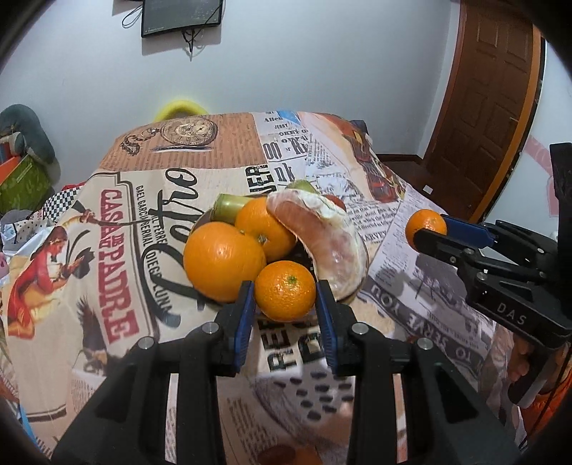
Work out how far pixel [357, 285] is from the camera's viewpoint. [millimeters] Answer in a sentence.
In this image, the depth of pixel [357, 285] is roughly 171 mm.
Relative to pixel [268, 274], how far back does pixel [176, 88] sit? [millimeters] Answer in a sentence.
Along the depth axis, pixel [176, 88] lies beyond pixel [268, 274] by 752 mm.
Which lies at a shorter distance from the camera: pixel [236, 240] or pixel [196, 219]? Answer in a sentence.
Of pixel [236, 240] and pixel [196, 219], the camera is closer to pixel [236, 240].
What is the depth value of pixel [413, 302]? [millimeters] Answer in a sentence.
The range from the camera to pixel [413, 302] is 213 mm.
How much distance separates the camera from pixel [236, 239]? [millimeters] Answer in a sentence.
Looking through the camera, pixel [236, 239] is about 155 mm away.
